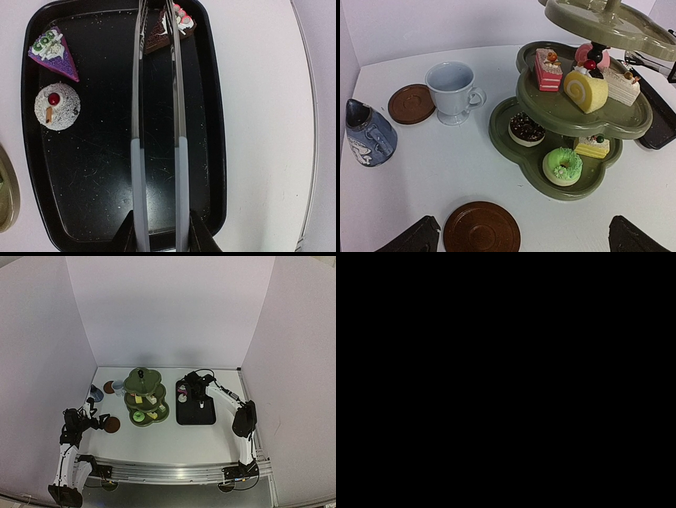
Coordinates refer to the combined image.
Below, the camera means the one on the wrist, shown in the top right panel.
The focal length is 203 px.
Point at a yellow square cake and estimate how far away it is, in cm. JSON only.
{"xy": [591, 146], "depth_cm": 36.0}
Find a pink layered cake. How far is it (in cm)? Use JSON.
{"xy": [548, 70], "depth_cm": 25.9}
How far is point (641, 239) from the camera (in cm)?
6.5
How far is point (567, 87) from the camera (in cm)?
27.0
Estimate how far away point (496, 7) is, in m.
0.507
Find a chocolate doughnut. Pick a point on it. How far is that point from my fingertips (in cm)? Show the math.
Where the fingertips would meet: pixel (523, 230), depth ~ 9.3 cm
Chocolate doughnut: pixel (526, 129), depth ~ 36.2 cm
Forward = object depth - fingertip depth = 36.2 - 9.3 = 26.9 cm
Right of the fingertips ~ 0.4 cm
Down from the fingertips ~ -4.6 cm
Distance = sqrt(forward**2 + right**2 + down**2) = sqrt(26.9**2 + 0.4**2 + (-4.6)**2) = 27.3 cm
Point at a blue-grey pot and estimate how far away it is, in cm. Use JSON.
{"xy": [367, 135], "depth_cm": 24.6}
